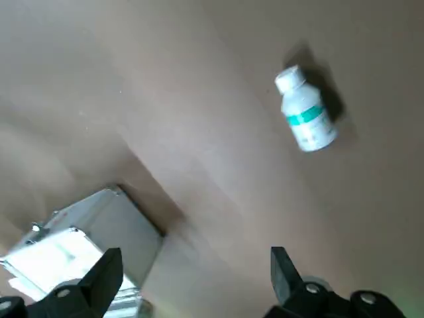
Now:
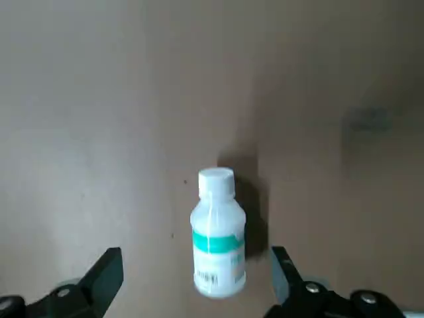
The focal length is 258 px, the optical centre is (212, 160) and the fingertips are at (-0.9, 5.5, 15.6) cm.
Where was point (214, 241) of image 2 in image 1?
[304, 114]
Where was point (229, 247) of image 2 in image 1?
[315, 114]
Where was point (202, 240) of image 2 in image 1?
[295, 118]
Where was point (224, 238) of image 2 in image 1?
[310, 109]
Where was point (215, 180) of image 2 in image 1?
[288, 77]
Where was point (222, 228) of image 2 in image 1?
[305, 104]
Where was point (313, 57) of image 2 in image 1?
out of view
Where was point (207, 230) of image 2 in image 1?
[296, 111]
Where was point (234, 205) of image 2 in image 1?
[307, 85]
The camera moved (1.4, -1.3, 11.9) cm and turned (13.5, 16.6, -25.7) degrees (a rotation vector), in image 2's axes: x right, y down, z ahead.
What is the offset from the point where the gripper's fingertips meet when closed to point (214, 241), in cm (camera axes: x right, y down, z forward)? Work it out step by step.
Match in image 1: (304, 114)
Lens distortion: small
Without the rotation = (304, 114) rotated by (-13.5, -16.6, 25.7) degrees = (225, 200)
Parallax in y = 200 − 241 = -41 px
Pixels from centre = 200 − 160 = 40 px
Depth = (focal length × move down − pixels from centre × move ahead) / parallax = (258 × (-1.3) − 40 × 11.9) / (-41) = (-335.4 − 476) / (-41) = -811.4 / (-41) = 19.8 cm
Right of the camera = (x − centre x) × depth / focal length = (214 − 212) × 19.8 / 258 = 0.2 cm
Down from the camera = (y − centre y) × depth / focal length = (241 − 160) × 19.8 / 258 = 6.2 cm
From the fingertips = (right, down, depth) − fingertips = (0.2, 6.2, 19.8) − (-0.9, 5.5, 15.6) = (1.1, 0.7, 4.2) cm
Between the fingers? no
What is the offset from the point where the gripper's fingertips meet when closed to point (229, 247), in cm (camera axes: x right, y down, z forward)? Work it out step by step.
Match in image 1: (315, 114)
Lens distortion: small
Without the rotation = (315, 114) rotated by (-13.5, -16.6, 25.7) degrees = (233, 205)
Parallax in y = 205 − 247 = -42 px
Pixels from centre = 205 − 160 = 45 px
Depth = (focal length × move down − pixels from centre × move ahead) / parallax = (258 × (-1.3) − 45 × 11.9) / (-42) = (-335.4 − 535.5) / (-42) = -870.9 / (-42) = 20.7 cm
Right of the camera = (x − centre x) × depth / focal length = (229 − 212) × 20.7 / 258 = 1.4 cm
Down from the camera = (y − centre y) × depth / focal length = (247 − 160) × 20.7 / 258 = 7.0 cm
From the fingertips = (right, down, depth) − fingertips = (1.4, 7.0, 20.7) − (-0.9, 5.5, 15.6) = (2.3, 1.5, 5.1) cm
Between the fingers? no
